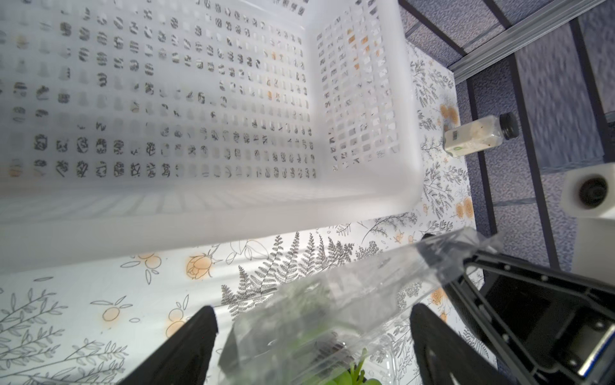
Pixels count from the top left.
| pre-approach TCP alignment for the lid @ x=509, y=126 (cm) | 32.9 to the right; 1.7 up |
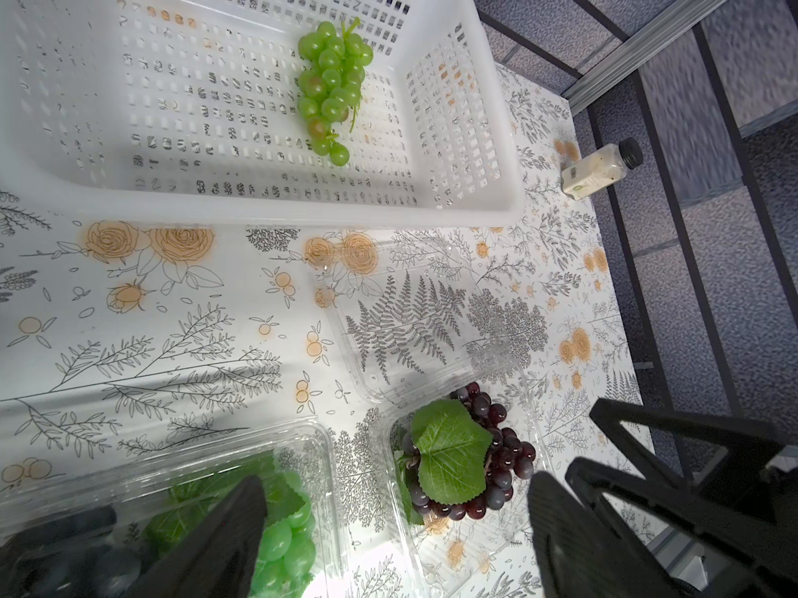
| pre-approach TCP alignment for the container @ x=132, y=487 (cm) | 15.9 to the left; 10.2 down |
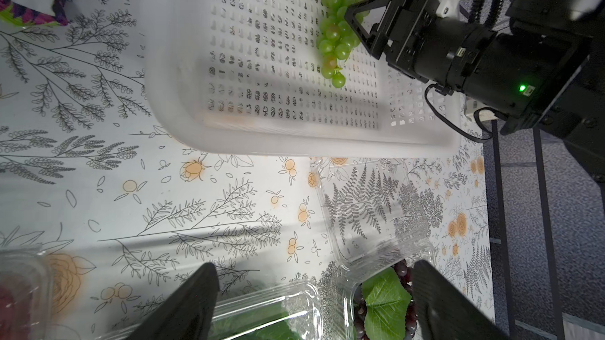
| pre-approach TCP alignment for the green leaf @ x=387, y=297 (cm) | 8.9 to the right; 18.9 down |
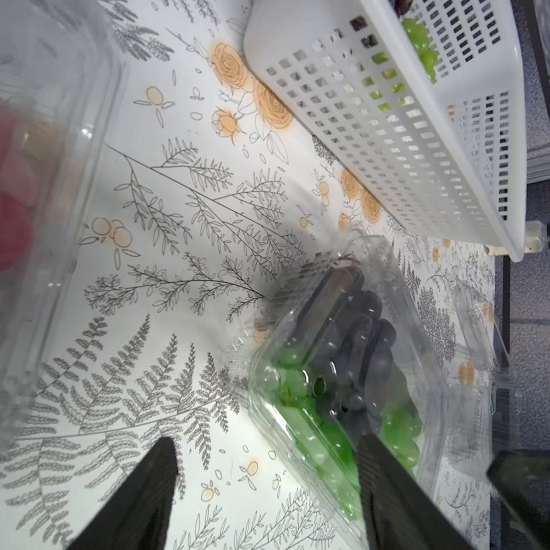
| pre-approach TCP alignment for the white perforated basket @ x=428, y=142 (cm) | 10.2 to the right; 6.9 up |
